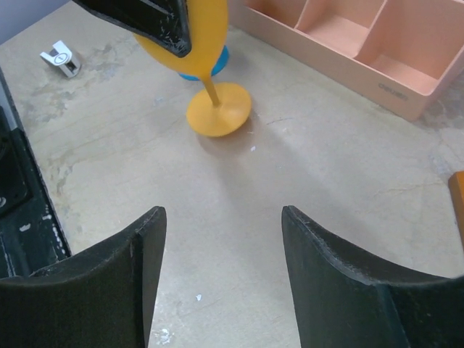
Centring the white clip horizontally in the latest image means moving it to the right.
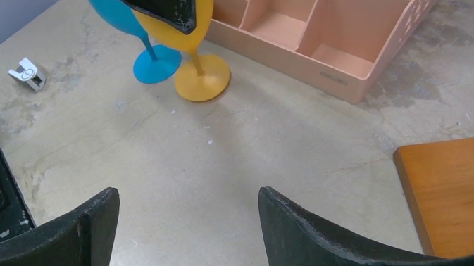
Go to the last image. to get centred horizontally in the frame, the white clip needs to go right.
